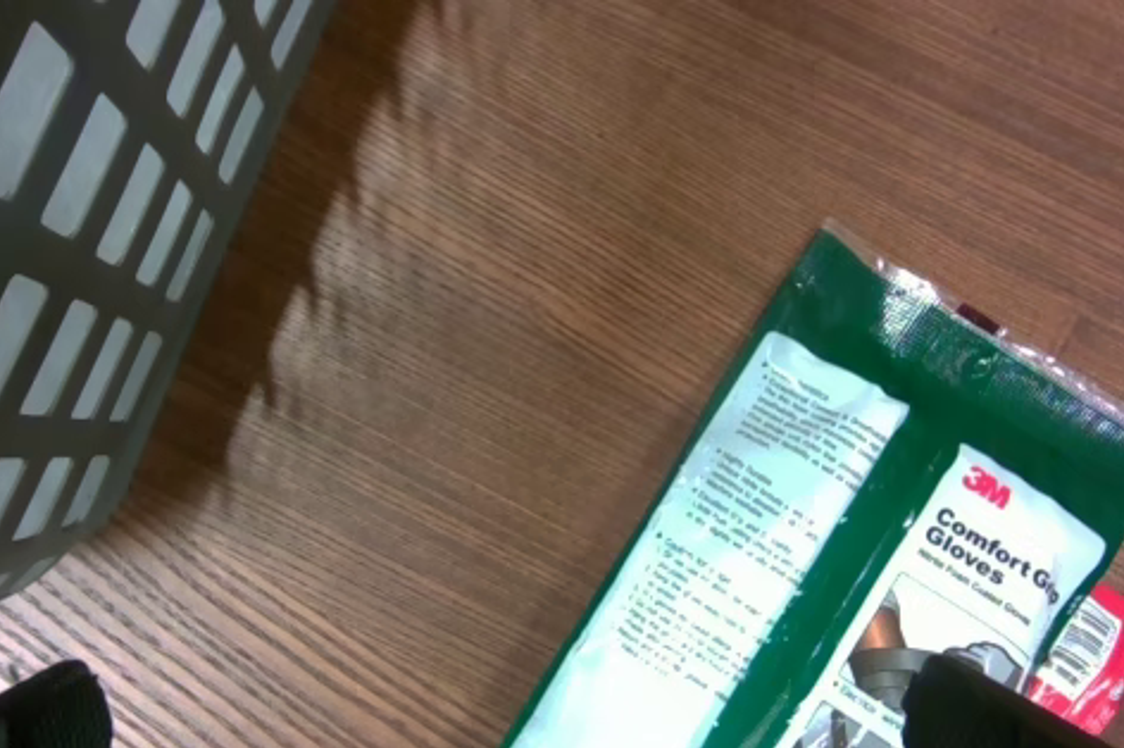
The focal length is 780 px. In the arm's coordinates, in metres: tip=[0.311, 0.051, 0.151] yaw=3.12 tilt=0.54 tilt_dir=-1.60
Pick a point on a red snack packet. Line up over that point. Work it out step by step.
Red snack packet: pixel (1089, 677)
Spot straight below the gripper: (507, 575)
Gap right in the image ~ 0.189 m
Gap up in the image ~ -0.032 m
Image right, in the arm's axes = (cos(yaw), sin(yaw)) = (cos(3.12), sin(3.12)) = (-1.000, 0.022)
Image up, in the arm's axes = (-sin(yaw), cos(yaw)) = (-0.022, -1.000)
Move = gap right * image right + gap up * image up = 0.189 * (-1.000, 0.022) + (-0.032) * (-0.022, -1.000) = (-0.188, 0.036) m
Goal = tip + move = (0.311, 0.051) + (-0.188, 0.036) = (0.123, 0.087) m
Length of the move = sqrt((-0.188)**2 + 0.036**2) = 0.191 m
Lined up already (within 0.02 m)? 0.191 >= 0.02, so no
